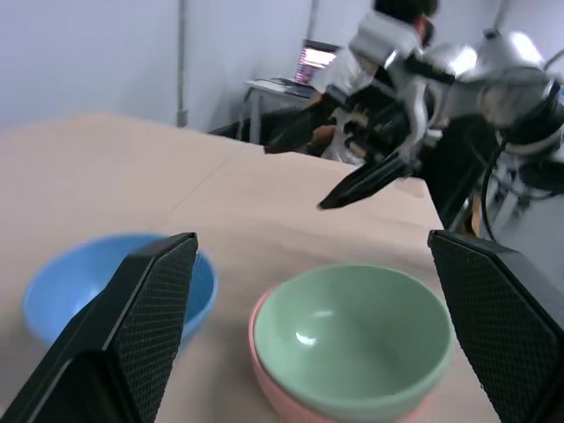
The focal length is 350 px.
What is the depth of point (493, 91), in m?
0.31
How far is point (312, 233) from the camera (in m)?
0.46
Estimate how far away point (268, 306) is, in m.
0.27
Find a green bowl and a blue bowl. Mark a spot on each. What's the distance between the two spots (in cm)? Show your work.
Green bowl: at (355, 338), depth: about 29.4 cm
Blue bowl: at (81, 272), depth: about 29.5 cm
Gap in the image plane: about 24.2 cm
Depth gap = 29.5 - 29.4 = 0.1 cm
Straight-line distance = sqrt(gap in the image plane^2 + depth gap^2) = sqrt(24.2^2 + 0.1^2) = 24.2 cm
